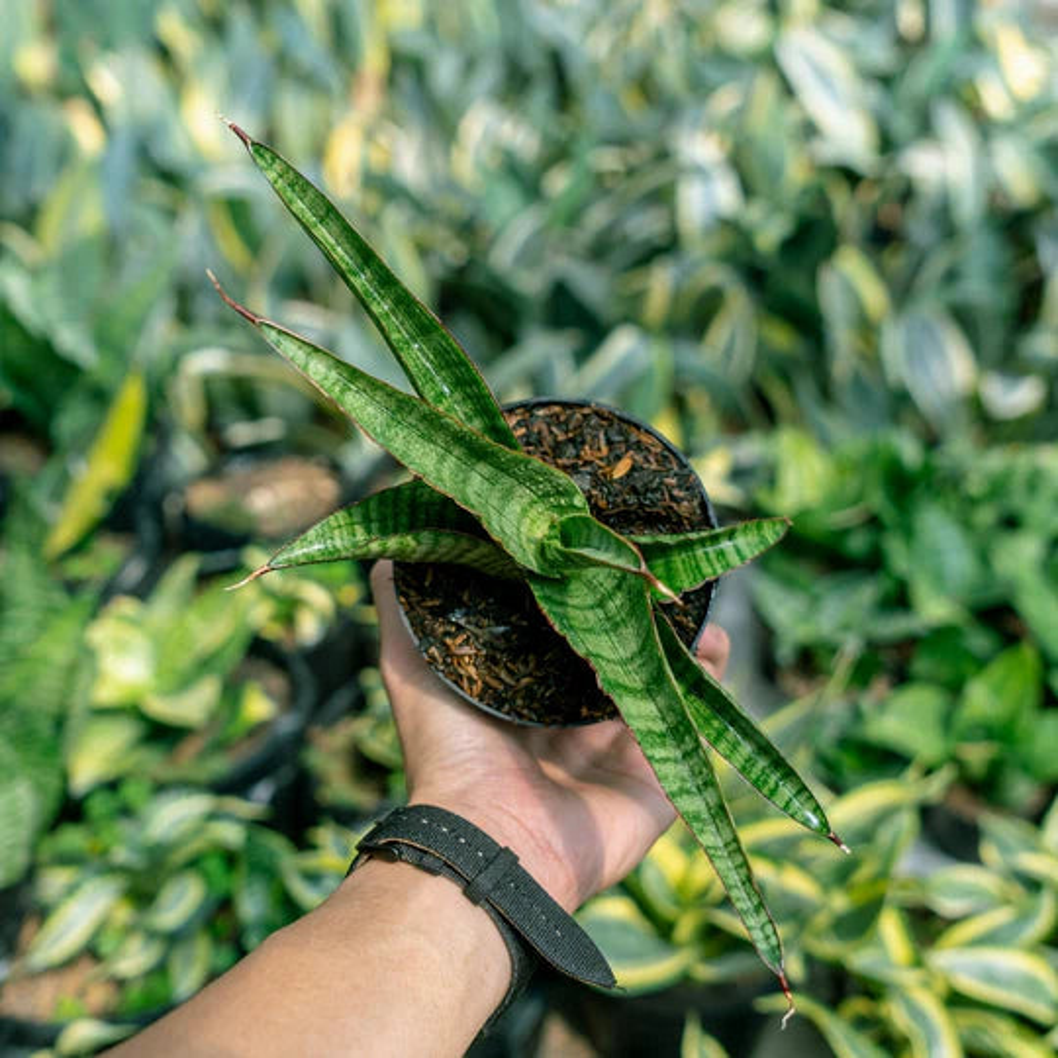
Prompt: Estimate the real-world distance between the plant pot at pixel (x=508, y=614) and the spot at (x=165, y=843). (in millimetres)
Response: Roughly 294 mm.

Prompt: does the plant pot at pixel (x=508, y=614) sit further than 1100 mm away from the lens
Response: No.

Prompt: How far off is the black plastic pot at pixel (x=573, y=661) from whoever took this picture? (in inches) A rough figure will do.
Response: Roughly 22 in.

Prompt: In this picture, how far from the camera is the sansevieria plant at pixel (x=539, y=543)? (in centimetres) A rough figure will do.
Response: Roughly 52 cm.

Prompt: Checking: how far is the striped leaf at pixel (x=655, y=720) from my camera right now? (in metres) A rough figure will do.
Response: Roughly 0.50 m.

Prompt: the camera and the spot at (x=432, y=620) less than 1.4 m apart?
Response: Yes.

